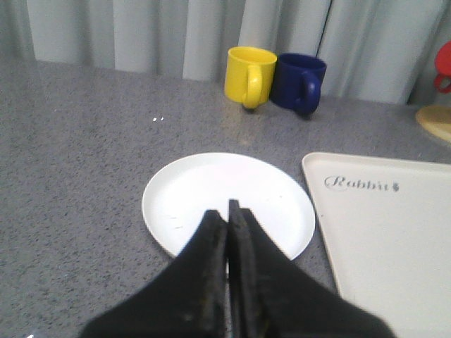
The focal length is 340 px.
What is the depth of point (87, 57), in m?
0.696
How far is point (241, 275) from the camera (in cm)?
8.8
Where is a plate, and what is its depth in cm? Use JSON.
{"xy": [196, 183], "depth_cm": 42.1}
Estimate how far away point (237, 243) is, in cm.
9.7
